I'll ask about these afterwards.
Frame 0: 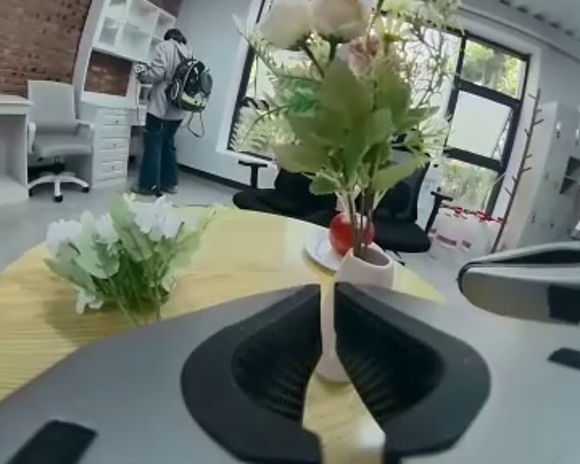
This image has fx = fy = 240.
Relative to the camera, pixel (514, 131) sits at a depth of 205 cm.
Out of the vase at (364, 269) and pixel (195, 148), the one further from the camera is pixel (195, 148).
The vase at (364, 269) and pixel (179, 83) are 218 cm apart.
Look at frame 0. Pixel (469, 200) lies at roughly 256 cm from the camera.
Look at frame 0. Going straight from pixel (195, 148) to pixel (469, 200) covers 359 cm.
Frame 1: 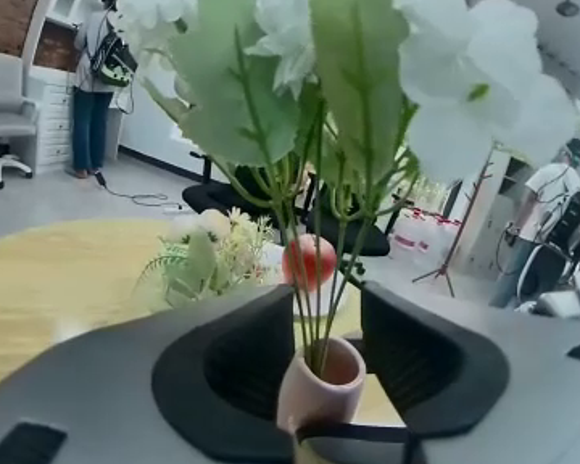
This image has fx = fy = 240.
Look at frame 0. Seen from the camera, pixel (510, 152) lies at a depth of 216 cm.
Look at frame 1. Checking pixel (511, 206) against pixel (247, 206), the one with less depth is pixel (247, 206).
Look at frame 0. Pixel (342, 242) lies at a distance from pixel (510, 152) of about 327 cm.
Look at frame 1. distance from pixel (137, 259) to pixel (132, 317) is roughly 10 cm
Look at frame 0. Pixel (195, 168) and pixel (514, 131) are 415 cm apart.
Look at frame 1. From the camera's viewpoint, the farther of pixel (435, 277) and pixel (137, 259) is pixel (435, 277).
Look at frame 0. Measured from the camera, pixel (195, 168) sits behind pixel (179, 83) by 135 cm.
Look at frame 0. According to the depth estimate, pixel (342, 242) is 42 cm from the camera.
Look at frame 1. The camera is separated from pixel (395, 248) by 223 cm.
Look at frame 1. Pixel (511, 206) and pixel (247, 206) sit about 264 cm from each other.
